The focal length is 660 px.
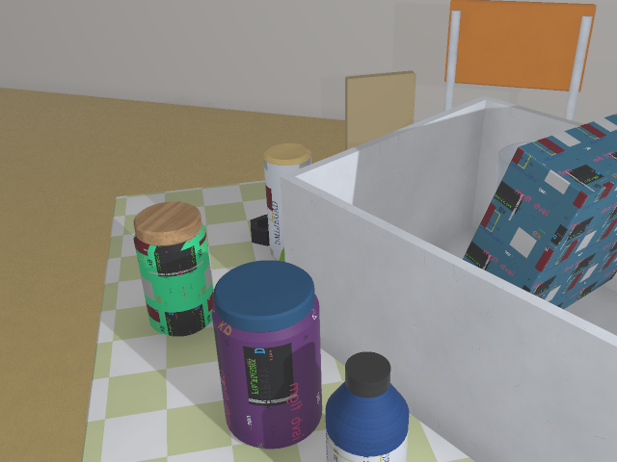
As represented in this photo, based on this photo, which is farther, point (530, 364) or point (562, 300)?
point (562, 300)

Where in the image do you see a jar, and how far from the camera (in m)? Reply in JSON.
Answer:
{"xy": [174, 268], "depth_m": 0.620}

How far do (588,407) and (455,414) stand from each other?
0.414 feet

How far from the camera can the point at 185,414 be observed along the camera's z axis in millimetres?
578

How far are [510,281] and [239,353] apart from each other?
208 mm

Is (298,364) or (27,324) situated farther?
(27,324)

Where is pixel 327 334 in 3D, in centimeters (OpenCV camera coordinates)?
(1.8, 9.9, 62.8)

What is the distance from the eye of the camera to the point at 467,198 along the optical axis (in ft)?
2.621

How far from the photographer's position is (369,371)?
430 mm

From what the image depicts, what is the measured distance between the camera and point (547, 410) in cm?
44.5

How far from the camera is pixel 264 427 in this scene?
20.57 inches

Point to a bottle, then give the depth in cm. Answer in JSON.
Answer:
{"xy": [366, 414], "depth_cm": 43.0}

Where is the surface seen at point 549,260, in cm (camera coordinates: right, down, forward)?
(16.8, 2.1, 46.0)

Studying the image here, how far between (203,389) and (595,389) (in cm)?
33.9

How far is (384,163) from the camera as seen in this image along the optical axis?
66.8 cm

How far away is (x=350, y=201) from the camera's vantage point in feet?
2.152

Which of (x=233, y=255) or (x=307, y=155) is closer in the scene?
(x=307, y=155)

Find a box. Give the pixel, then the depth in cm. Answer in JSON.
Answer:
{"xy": [554, 216], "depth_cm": 44.5}

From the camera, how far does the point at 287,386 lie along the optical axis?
1.653 feet

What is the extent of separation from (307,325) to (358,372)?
0.073m
